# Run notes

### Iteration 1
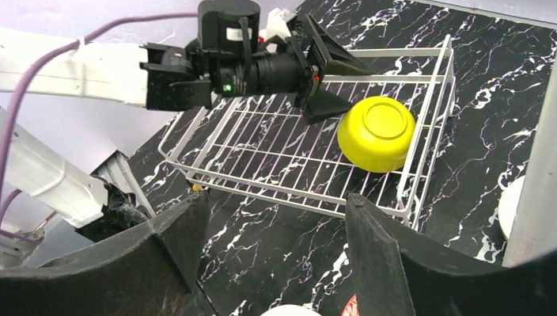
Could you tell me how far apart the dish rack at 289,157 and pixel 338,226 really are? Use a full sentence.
A straight line from the dish rack at 289,157 to pixel 338,226 would be 17.2 cm long.
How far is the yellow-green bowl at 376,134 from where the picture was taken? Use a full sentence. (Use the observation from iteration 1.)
The yellow-green bowl at 376,134 lies at roughly 44.3 cm from the camera.
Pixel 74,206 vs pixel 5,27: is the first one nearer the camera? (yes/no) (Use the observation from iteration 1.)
yes

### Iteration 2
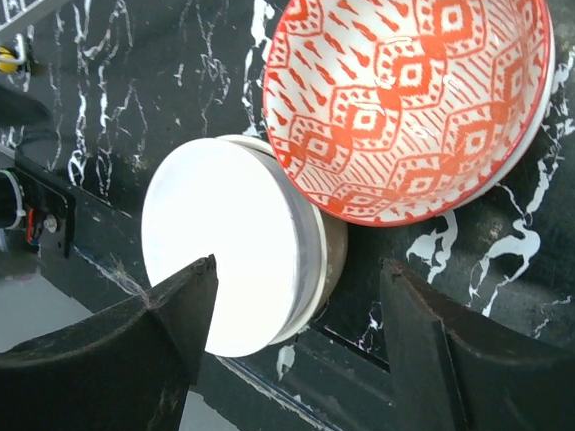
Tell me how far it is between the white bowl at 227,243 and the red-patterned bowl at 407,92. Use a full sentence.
The actual distance between the white bowl at 227,243 and the red-patterned bowl at 407,92 is close to 11.4 cm.
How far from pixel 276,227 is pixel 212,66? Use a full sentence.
From pixel 212,66 to pixel 276,227 it is 17.0 cm.

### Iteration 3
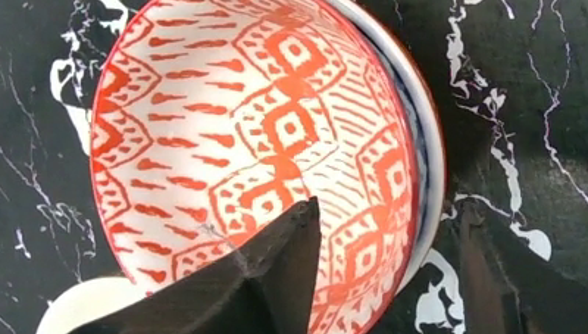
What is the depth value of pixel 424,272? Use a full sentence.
From where the picture was taken, pixel 424,272 is about 25.5 cm away.
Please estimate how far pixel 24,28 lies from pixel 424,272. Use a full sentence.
In the real scene, pixel 24,28 and pixel 424,272 are separated by 21.5 cm, point to point.
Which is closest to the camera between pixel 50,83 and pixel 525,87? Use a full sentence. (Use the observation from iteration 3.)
Depth-wise, of pixel 50,83 and pixel 525,87, the nearer is pixel 525,87.

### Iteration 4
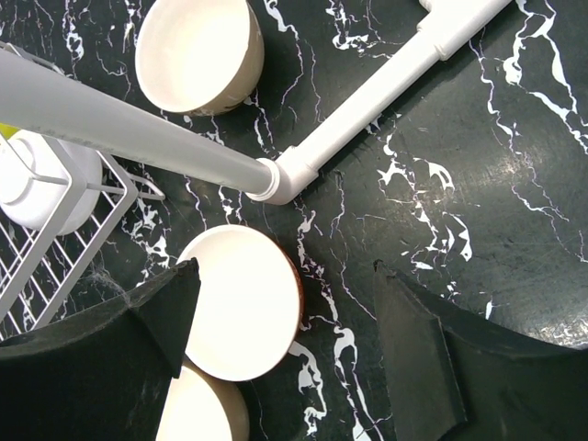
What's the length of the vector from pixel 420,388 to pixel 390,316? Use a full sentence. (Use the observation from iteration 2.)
The distance separating pixel 420,388 and pixel 390,316 is roughly 3.5 cm.
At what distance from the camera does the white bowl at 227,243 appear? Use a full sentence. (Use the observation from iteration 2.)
From where the picture was taken, the white bowl at 227,243 is about 21.5 cm away.
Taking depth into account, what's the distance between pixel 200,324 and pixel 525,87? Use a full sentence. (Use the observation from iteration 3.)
Pixel 525,87 lies at a distance from pixel 200,324 of about 16.9 cm.
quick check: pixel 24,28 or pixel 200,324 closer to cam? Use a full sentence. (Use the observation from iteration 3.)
Out of pixel 24,28 and pixel 200,324, closest to the camera is pixel 200,324.
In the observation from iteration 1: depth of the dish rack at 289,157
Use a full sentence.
The dish rack at 289,157 lies at roughly 62.6 cm from the camera.
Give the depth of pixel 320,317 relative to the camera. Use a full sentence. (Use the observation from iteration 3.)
The depth of pixel 320,317 is 20.5 cm.
